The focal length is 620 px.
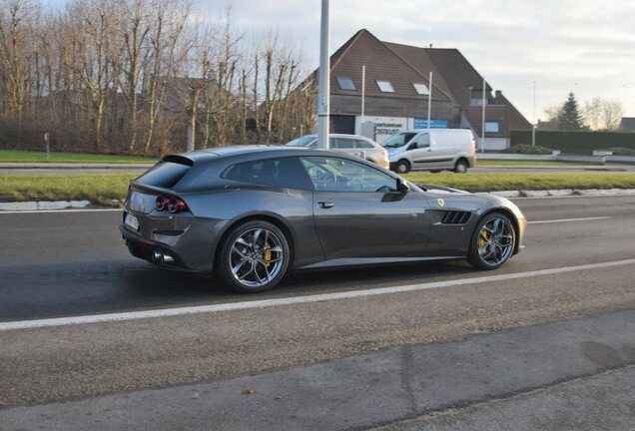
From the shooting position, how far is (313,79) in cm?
4241

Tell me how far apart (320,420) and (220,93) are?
36.3 metres

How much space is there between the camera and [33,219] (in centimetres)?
1025

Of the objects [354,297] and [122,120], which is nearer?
[354,297]

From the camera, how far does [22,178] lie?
14.3 metres

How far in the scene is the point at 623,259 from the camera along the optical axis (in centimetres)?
840

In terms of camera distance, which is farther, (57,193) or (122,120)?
(122,120)

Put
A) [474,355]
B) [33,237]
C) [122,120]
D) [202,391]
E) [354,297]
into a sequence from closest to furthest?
[202,391] → [474,355] → [354,297] → [33,237] → [122,120]

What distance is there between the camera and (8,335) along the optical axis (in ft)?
15.3

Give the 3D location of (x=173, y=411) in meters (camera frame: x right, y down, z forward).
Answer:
(-0.83, 1.13, 3.54)

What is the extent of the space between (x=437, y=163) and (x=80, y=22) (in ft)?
89.0

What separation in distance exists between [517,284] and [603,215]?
25.5 ft

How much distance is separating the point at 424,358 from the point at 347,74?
158ft

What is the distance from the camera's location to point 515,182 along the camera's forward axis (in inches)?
718

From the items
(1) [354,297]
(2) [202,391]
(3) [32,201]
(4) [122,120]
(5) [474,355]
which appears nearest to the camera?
(2) [202,391]

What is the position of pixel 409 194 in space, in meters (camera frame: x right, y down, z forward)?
(1.02, -0.24, 6.84)

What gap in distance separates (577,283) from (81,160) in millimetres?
26906

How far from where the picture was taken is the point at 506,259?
757cm

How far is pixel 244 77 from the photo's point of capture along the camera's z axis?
129 feet

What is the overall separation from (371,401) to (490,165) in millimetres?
33216

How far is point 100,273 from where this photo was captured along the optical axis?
22.0 ft

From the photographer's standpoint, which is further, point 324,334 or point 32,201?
point 32,201

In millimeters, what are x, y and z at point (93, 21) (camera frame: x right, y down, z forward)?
(-14005, -12133, 38594)
